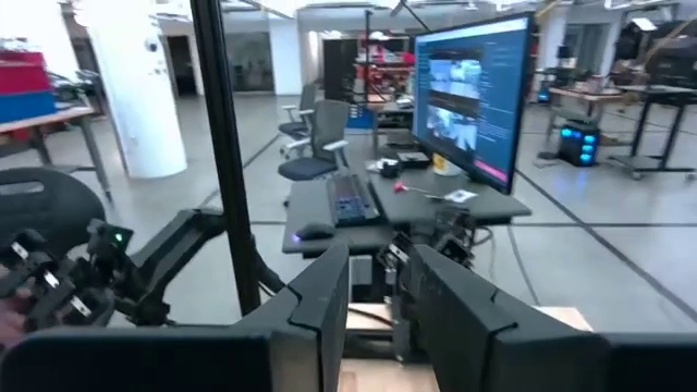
(1) How far away does pixel x=121, y=197 sit from the point where this was shot?
(A) 2.27 meters
(B) 3.76 meters
(C) 10.28 meters
(D) 6.21 meters
Solution: B
(2) What distance separates pixel x=381, y=24 from the camera?
(A) 5.05 meters
(B) 3.12 meters
(C) 8.19 meters
Solution: A
(3) If I'm looking through this camera, how far away is pixel x=86, y=230?
(A) 0.69 meters
(B) 0.39 meters
(C) 0.22 meters
(D) 1.22 meters
Solution: D
(4) Tell me which of pixel x=64, y=61 and pixel x=511, y=149 sits nearer to the lens.
(A) pixel x=511, y=149
(B) pixel x=64, y=61
Solution: A
(5) What distance is pixel x=192, y=136 from the camera at?
(A) 5.39 meters
(B) 7.61 meters
(C) 10.74 meters
Solution: A
(6) What is the depth value of pixel x=24, y=75?
(A) 2.84 meters
(B) 4.17 meters
Solution: A
(7) What's the straight distance from pixel x=511, y=149 over to pixel x=24, y=75?
(A) 38.96 meters
(B) 3.71 meters
(C) 8.12 meters
(D) 17.79 meters
Solution: B
